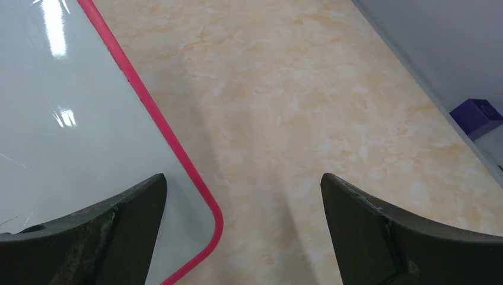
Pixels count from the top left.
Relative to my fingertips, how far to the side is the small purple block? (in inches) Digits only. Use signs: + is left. -9.5
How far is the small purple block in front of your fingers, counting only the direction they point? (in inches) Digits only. 4.5
